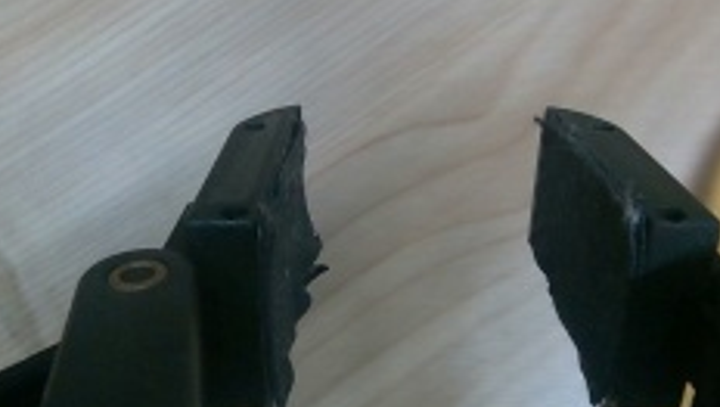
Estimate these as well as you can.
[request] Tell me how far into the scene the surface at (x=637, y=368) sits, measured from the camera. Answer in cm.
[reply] It's roughly 8.0 cm from the lens.
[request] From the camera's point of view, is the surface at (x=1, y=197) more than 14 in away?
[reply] No.
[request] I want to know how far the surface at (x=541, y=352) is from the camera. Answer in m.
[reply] That's 0.159 m.
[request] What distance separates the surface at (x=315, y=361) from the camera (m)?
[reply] About 0.161 m.
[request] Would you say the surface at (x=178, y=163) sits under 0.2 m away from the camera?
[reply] Yes.
